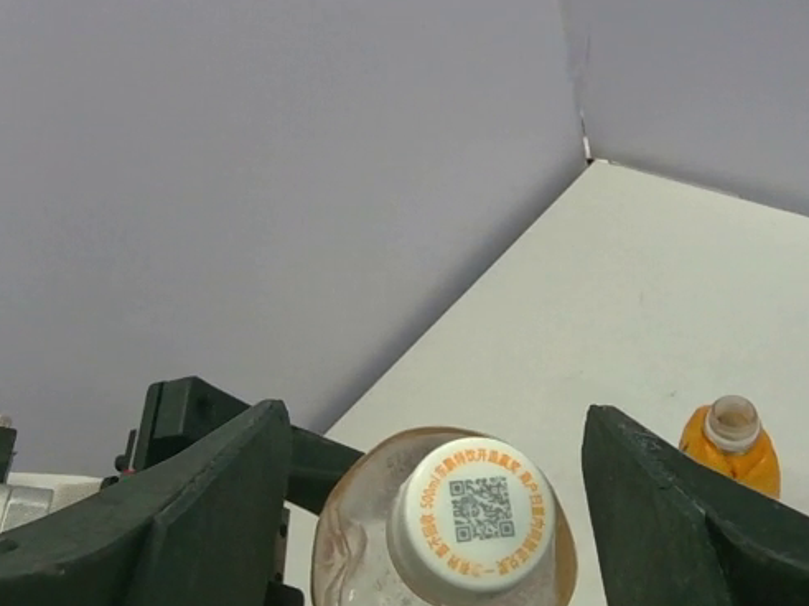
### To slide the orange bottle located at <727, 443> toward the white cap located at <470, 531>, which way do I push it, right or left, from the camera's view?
left

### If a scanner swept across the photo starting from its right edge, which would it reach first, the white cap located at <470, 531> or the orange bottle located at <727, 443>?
the orange bottle

